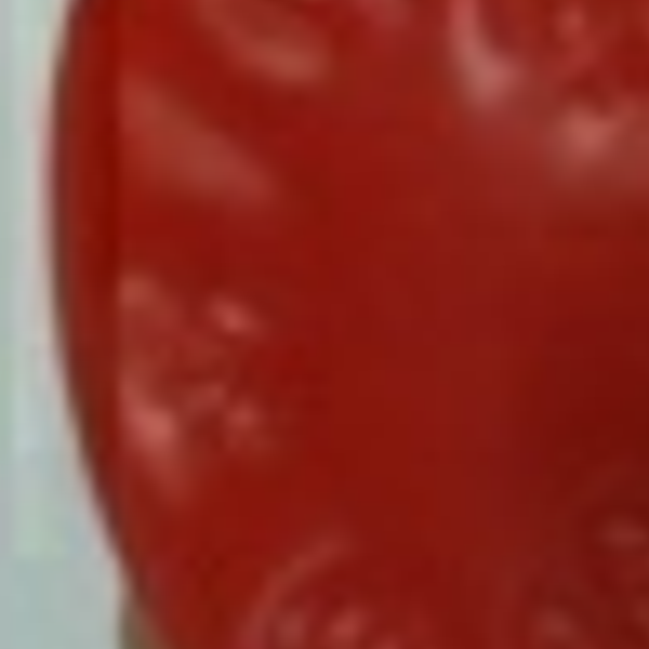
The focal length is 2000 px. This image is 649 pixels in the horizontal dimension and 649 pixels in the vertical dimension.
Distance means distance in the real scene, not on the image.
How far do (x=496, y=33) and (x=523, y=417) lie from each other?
0.020 m

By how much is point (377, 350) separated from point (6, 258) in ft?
0.208

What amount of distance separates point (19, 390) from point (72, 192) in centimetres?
4.8

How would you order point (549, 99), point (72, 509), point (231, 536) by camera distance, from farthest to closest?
point (72, 509) > point (231, 536) > point (549, 99)

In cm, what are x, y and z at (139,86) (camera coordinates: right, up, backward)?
(-1.0, 1.3, -11.6)

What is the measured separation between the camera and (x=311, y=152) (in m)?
0.109

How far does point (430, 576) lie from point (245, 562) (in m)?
0.013

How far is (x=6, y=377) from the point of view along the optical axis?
167 millimetres

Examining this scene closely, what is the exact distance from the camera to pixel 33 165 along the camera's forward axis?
162mm

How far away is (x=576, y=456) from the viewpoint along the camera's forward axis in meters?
0.101

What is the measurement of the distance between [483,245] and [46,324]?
0.229ft

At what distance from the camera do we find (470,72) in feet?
0.330

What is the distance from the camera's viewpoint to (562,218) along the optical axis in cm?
9.8

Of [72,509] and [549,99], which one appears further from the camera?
[72,509]

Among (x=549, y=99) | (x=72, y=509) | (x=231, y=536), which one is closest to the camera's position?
(x=549, y=99)

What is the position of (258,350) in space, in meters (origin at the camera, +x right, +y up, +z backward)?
(-0.004, -0.002, -0.115)

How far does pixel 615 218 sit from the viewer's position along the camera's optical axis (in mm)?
96

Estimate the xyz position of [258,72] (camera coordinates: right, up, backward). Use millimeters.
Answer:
(-4, 14, -110)

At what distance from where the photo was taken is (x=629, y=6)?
0.094 m

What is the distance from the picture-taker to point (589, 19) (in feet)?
0.313
